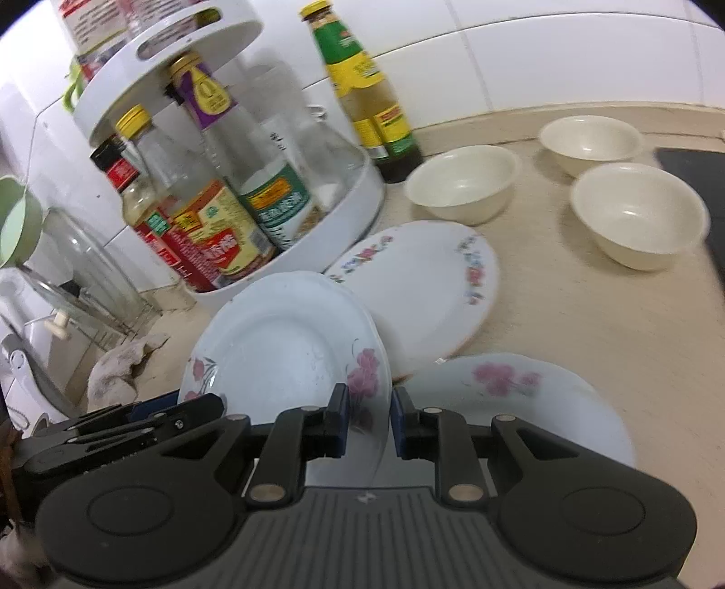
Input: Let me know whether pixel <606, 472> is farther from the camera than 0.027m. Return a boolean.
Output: True
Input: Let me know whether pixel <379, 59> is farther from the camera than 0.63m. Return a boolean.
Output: False
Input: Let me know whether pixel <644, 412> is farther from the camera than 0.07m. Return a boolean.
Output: True
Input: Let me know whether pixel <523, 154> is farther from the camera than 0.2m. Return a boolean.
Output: True
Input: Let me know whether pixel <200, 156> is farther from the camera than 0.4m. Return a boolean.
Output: False
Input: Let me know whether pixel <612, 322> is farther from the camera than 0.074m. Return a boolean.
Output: True
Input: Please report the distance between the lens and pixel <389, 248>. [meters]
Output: Roughly 0.33m.
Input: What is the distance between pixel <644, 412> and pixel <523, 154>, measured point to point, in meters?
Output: Roughly 0.33m.
